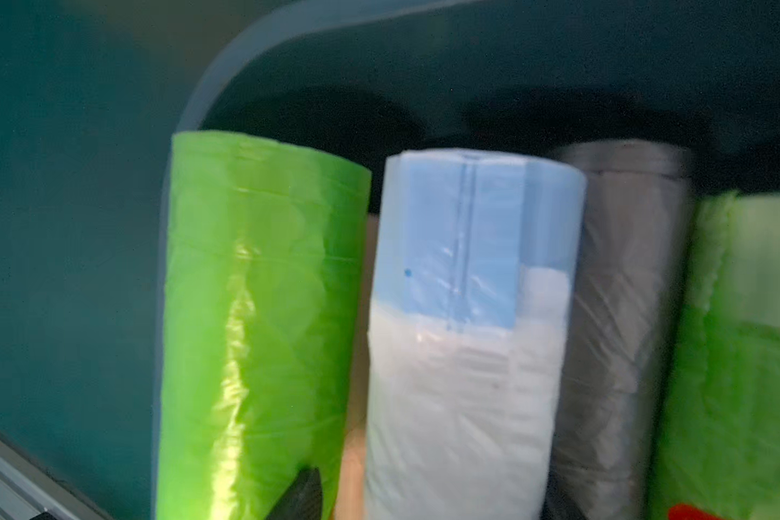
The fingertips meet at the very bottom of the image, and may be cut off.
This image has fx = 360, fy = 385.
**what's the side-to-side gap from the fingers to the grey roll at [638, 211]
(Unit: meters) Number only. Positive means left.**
-0.049

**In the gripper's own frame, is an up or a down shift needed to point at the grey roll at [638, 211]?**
up

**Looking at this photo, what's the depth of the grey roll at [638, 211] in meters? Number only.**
0.085

